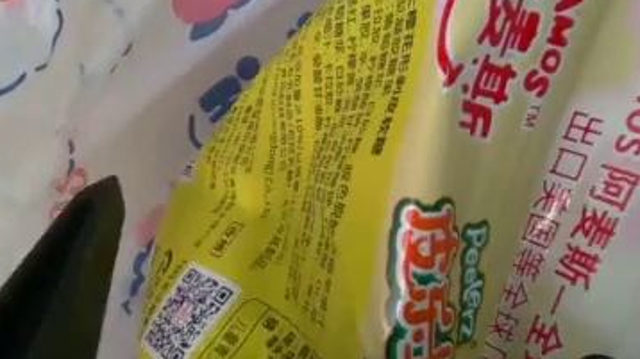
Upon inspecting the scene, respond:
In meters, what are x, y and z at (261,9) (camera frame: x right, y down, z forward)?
(-0.021, -0.057, 0.201)

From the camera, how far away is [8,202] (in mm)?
154

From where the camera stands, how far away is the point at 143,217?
0.206m

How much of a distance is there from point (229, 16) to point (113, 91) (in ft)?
0.150

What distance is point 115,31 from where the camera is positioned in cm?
17.6

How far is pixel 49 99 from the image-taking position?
163mm

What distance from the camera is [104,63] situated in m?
0.176

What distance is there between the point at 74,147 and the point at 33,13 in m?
0.040

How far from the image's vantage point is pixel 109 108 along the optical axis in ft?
0.596

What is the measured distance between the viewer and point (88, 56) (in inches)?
6.76

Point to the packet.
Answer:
(449, 170)

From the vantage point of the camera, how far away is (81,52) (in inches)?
6.69

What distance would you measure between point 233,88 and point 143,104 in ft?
0.110

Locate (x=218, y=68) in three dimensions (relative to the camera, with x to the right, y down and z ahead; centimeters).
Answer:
(-3.6, -3.8, 20.3)
